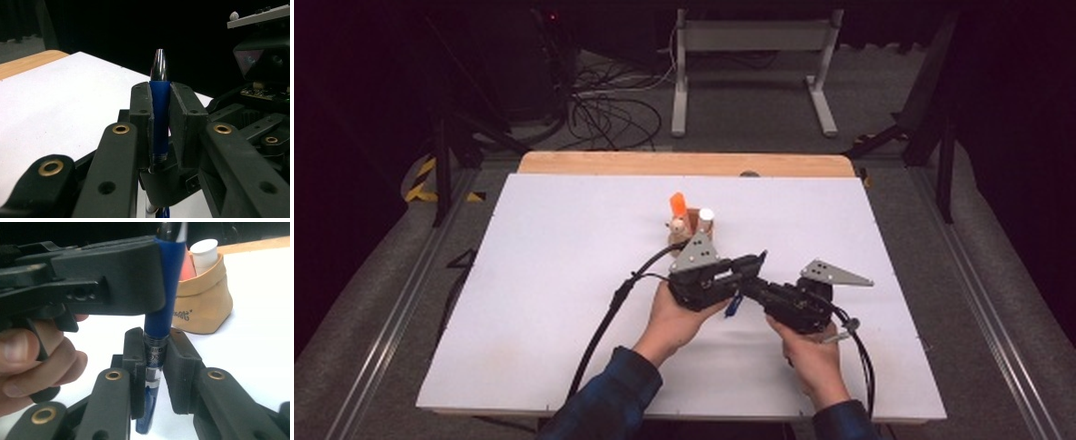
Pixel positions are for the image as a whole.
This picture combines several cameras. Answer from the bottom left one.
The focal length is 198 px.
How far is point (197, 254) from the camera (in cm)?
19.6
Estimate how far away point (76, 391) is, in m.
0.257
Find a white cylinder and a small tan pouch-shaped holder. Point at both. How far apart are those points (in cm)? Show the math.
White cylinder: at (204, 253), depth ≈ 19.3 cm
Small tan pouch-shaped holder: at (201, 299), depth ≈ 21.1 cm
Gap in the image plane ≈ 4.3 cm
Depth gap = 21.1 - 19.3 = 1.8 cm
Total distance = sqrt(gap in the image plane^2 + depth gap^2) = sqrt(4.3^2 + 1.8^2) = 4.7 cm
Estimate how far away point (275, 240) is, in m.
0.393
